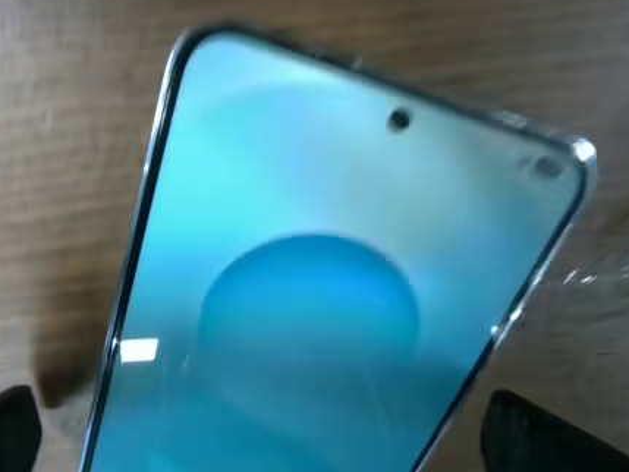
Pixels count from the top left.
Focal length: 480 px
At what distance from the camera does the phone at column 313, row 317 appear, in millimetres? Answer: Roughly 88 mm
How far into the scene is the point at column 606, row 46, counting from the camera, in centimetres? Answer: Roughly 8.3 cm
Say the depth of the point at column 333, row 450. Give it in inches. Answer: Roughly 4.0 in
